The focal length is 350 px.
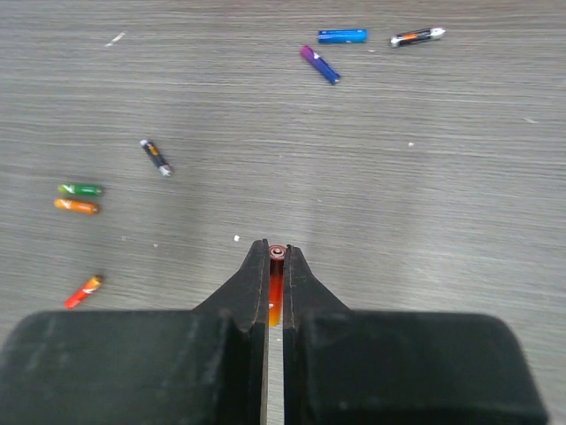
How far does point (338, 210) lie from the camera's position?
0.982ft

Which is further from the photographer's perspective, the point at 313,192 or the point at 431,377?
the point at 313,192

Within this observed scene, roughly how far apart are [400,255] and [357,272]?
0.124 feet

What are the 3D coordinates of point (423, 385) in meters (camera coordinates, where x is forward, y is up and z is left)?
(0.031, -0.015, -0.012)

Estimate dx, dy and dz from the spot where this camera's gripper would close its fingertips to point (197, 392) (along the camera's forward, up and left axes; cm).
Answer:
(-10.6, -0.5, 0.8)

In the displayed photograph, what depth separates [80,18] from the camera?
357 mm

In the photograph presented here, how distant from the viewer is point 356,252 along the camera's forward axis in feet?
0.966

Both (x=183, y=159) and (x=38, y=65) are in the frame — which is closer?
(x=183, y=159)

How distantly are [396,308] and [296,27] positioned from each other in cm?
26.4

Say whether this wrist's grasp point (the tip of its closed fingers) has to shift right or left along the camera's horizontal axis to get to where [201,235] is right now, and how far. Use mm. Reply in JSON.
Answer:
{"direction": "left", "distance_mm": 74}

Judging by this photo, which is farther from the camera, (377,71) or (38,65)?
(38,65)

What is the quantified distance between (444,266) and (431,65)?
170 millimetres

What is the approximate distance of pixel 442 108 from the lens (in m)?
0.290

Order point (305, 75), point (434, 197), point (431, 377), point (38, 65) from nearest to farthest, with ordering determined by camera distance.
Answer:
point (431, 377)
point (434, 197)
point (305, 75)
point (38, 65)

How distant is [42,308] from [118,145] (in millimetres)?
180

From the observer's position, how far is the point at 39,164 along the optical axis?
35.3cm

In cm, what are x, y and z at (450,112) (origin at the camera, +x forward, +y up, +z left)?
(28.9, 8.3, -14.0)

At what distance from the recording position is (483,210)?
11.02 inches

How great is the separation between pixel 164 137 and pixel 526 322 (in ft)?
1.148

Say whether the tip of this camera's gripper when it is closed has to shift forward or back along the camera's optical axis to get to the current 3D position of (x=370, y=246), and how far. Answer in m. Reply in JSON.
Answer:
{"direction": "forward", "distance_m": 0.144}

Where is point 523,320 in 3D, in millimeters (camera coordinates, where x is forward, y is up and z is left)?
(269, -85, -188)

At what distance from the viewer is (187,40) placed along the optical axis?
334mm

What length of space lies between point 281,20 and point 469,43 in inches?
6.50

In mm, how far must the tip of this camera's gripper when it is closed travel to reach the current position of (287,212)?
158

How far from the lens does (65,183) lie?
346 millimetres

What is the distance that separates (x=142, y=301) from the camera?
0.324 m

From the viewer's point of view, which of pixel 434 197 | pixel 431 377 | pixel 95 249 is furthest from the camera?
pixel 95 249
